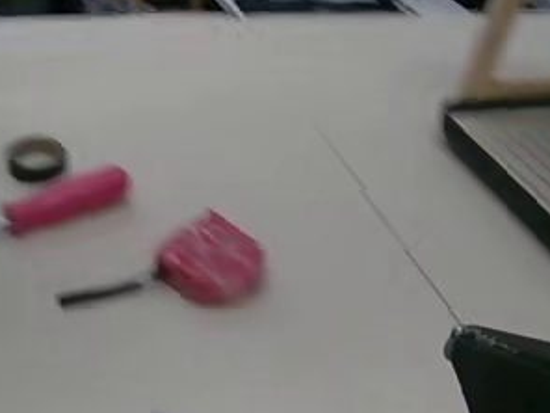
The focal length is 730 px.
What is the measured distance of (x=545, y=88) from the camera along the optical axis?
667 millimetres

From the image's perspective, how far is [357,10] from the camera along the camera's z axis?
1120mm

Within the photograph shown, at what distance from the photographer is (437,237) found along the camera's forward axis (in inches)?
20.41

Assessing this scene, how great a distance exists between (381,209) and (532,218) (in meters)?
0.105

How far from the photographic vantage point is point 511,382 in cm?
9.2

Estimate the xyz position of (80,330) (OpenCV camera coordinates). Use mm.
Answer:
(-104, 66, 379)

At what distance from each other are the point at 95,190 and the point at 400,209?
0.716ft

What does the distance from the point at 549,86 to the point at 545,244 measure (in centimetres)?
18.9

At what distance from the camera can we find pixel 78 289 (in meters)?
0.404

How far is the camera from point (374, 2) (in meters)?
1.168

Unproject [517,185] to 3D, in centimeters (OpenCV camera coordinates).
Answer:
(17.1, -1.3, 55.9)

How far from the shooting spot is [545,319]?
18.45 inches

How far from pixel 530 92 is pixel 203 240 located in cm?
36.0

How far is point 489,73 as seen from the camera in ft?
2.008

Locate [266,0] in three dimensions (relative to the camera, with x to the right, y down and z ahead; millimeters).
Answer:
(-16, -288, 1074)

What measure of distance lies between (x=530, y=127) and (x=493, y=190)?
3.65 inches

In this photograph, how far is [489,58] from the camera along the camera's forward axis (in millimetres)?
596
